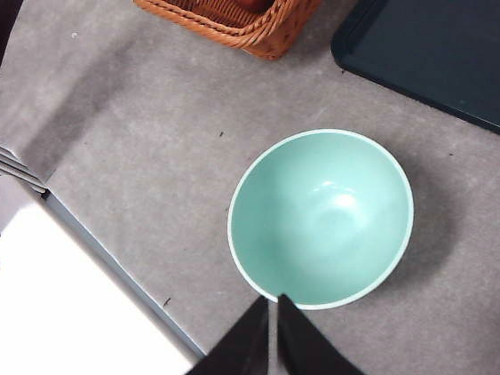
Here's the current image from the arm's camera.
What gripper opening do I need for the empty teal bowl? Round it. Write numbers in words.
Twelve centimetres

